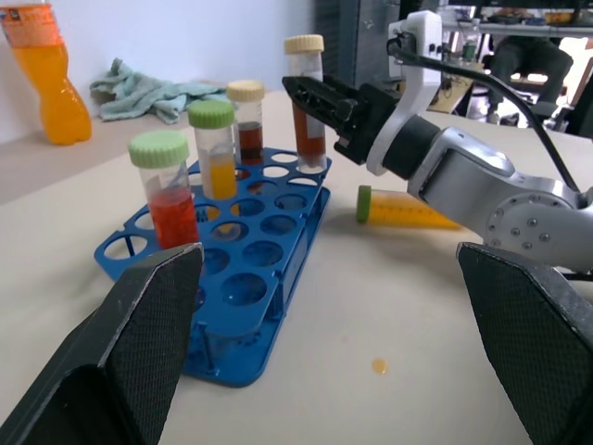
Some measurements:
**Give me the range from the camera to the brown tube at pixel (309, 139). (Unit: inches) No need to be exact. Answer in JSON.**
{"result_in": 13}

**what is distance of point (512, 194) to the camera
(Unit: inches) No need to be exact. Answer in JSON.**
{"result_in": 10}

**What's the distance from my viewpoint to point (188, 391), in inches? No need to be exact. Answer in JSON.**
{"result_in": 8}

**Camera distance of point (520, 269), in inches? No need to be exact. Answer in JSON.**
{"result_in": 3}

**What's the depth of point (58, 158) in this frame, in inches? No need to be exact. Answer in JSON.**
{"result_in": 19}

